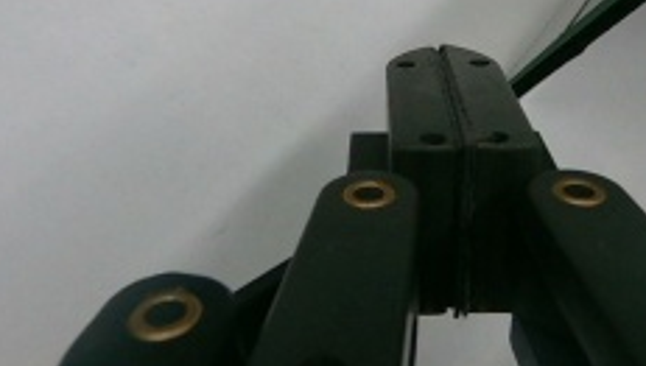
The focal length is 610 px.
Compute the depth of the spot at (169, 166) in camera coordinates. Answer: roughly 140 mm
Which has the larger distance to the camera, the spot at (155, 258) or the spot at (543, 29)? Answer: the spot at (543, 29)
depth from camera for the spot at (566, 305) Answer: roughly 64 mm
Along the viewing direction, how far away is the spot at (54, 317)? Answer: roughly 128 mm
